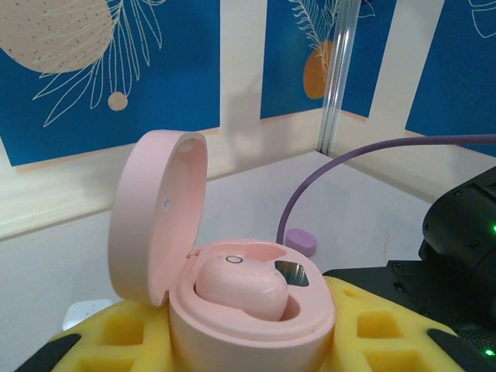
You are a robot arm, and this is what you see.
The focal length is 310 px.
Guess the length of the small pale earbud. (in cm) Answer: 2.0 cm
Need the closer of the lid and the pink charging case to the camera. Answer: the lid
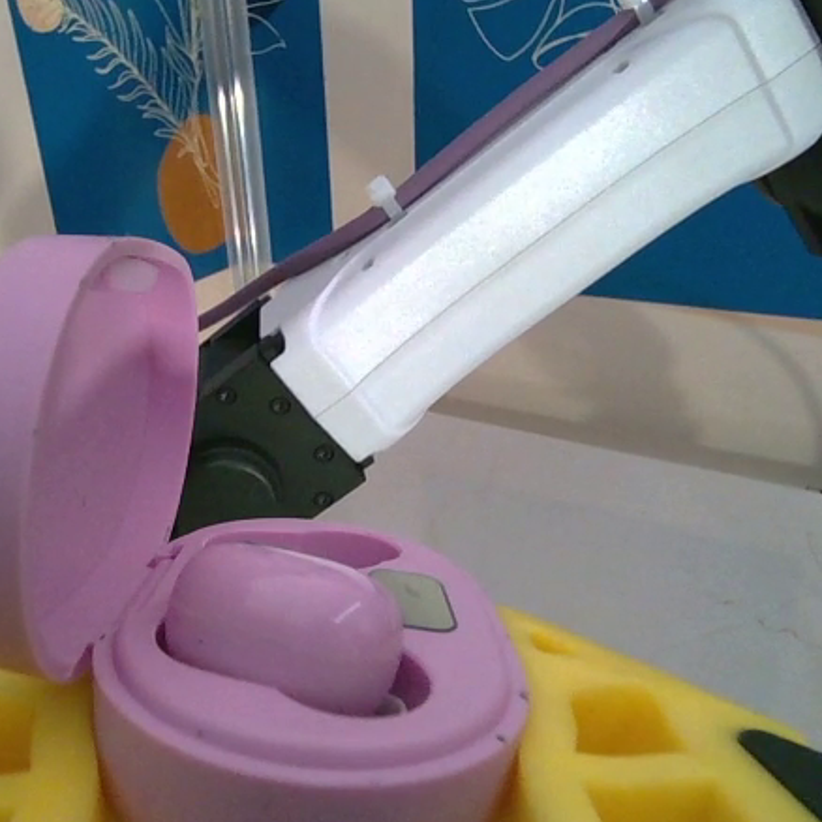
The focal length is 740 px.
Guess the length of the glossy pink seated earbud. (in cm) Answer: 2.0 cm
